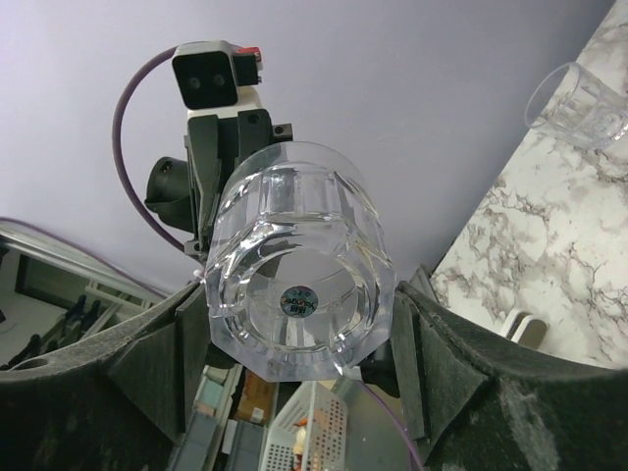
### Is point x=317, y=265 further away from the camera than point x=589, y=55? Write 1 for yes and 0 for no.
0

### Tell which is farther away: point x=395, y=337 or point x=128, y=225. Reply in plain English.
Point x=128, y=225 sits farther back.

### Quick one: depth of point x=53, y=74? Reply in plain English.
67.0cm, roughly.

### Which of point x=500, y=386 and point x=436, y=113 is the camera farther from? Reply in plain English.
Point x=436, y=113 is more distant.

